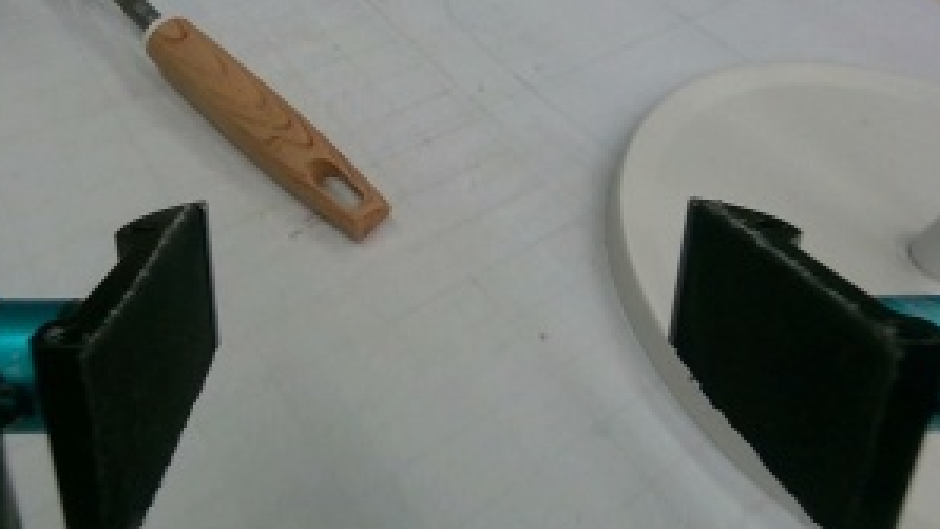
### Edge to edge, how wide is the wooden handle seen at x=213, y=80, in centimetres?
2.3 cm

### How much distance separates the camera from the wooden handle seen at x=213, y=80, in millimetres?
248 mm

